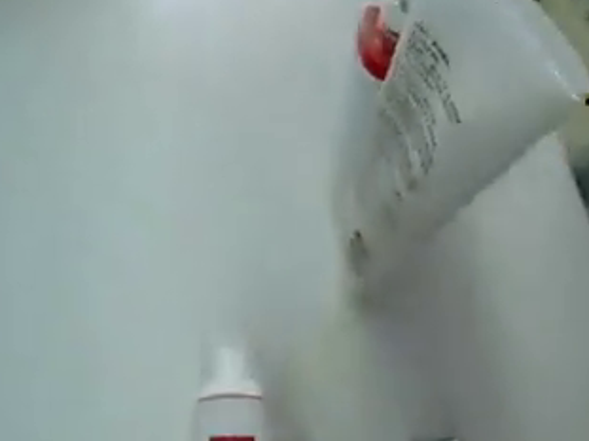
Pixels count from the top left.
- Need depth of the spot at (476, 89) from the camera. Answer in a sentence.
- The spot at (476, 89) sits 3.2 inches from the camera.
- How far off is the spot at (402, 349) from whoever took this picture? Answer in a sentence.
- The spot at (402, 349) lies at roughly 8.4 inches from the camera.
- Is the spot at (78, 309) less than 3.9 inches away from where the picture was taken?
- No
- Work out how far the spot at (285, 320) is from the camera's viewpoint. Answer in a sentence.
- In camera coordinates, the spot at (285, 320) has a depth of 8.5 inches.
